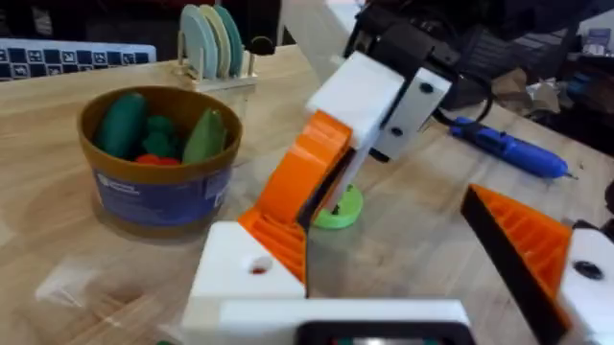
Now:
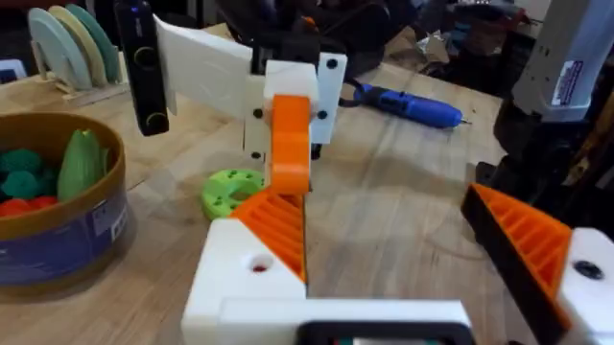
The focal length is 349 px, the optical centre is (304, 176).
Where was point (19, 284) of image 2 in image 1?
[140, 223]
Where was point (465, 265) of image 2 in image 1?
hidden
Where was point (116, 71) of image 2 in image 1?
[238, 67]
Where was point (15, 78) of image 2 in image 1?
[148, 60]
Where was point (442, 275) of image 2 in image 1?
[514, 325]
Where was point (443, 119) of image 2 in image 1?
[544, 167]
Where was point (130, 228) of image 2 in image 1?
[227, 201]
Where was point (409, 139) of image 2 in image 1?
[501, 181]
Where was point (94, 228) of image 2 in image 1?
[205, 192]
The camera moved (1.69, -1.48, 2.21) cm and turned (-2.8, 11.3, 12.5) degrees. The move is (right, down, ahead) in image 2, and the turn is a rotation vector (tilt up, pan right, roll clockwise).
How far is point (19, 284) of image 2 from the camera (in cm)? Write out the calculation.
Match in image 1: (140, 223)
Lens distortion: small
Corrected for the turn = (140, 223) rotated by (2.8, -11.3, -12.5) degrees = (63, 257)
Disparity in x = 63 - 19 = 44 px
Pixels from centre = 63 - 304 = -241 px
Depth = (focal length * move right - pixels from centre * move ahead) / disparity = (349 * 1.69 - (-241) * 2.21) / 44 = (589.81 - (-532.61)) / 44 = 1122.42 / 44 = 25.5 cm
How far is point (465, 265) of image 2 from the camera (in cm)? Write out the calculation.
Match in image 1: hidden, so can't triangulate
Depth: about 38.9 cm
